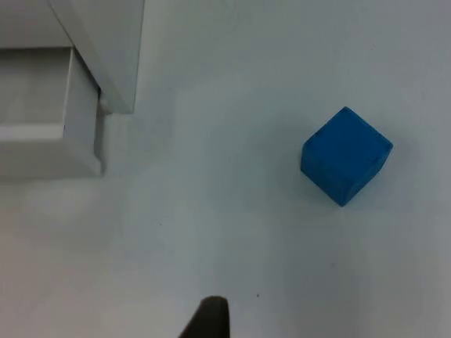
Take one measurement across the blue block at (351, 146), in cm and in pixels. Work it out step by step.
Actual size ≈ 6.3 cm
Endpoints: (315, 183), (372, 127)
Size in pixels = √((372 − 315)² + (183 − 127)²) = 80 px
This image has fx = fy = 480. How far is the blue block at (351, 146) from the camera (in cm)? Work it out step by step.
Depth = focal length × actual size ÷ size in pixels = 480 × 6.3 ÷ 80 = 37.8 cm
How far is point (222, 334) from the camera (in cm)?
9.5
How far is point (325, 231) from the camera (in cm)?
38.5
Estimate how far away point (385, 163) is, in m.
0.403
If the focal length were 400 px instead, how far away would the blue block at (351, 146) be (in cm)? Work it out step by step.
Depth = focal length × actual size ÷ size in pixels = 400 × 6.3 ÷ 80 = 31.5 cm
